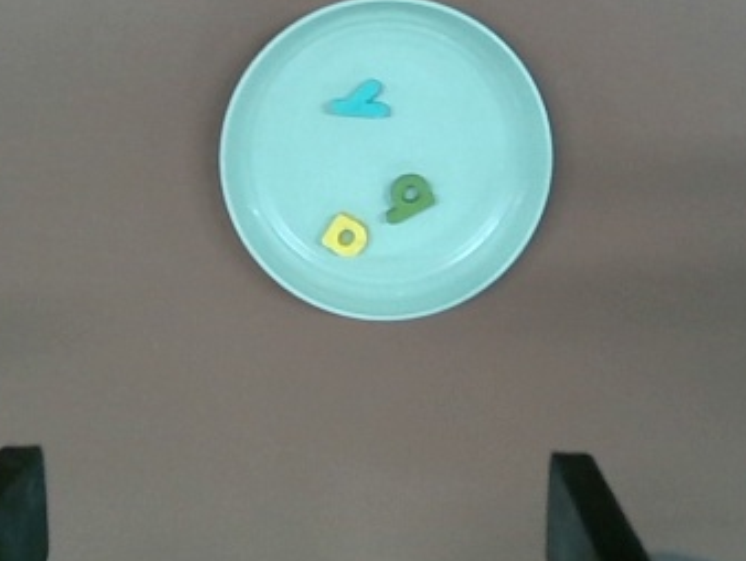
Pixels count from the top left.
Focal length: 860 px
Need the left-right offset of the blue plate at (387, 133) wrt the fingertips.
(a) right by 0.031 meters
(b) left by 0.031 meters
a
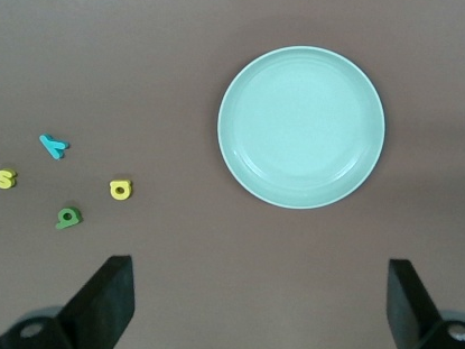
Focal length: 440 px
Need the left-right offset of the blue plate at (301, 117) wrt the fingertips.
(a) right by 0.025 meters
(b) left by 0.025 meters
a
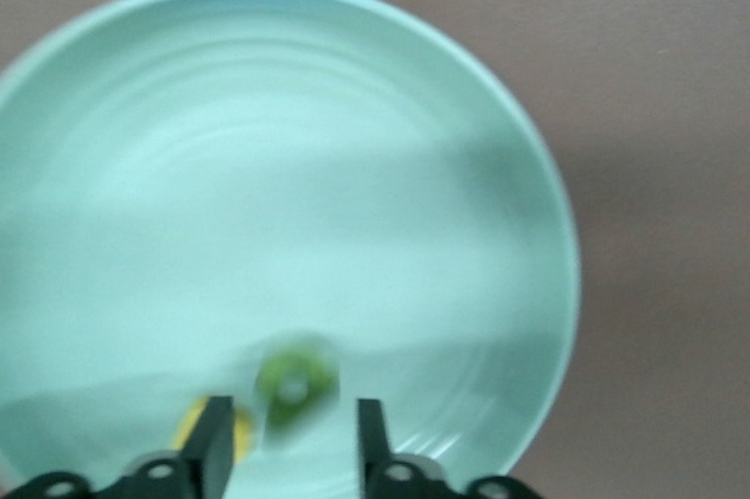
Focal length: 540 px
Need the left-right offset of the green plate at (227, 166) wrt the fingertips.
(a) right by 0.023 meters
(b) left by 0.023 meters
b
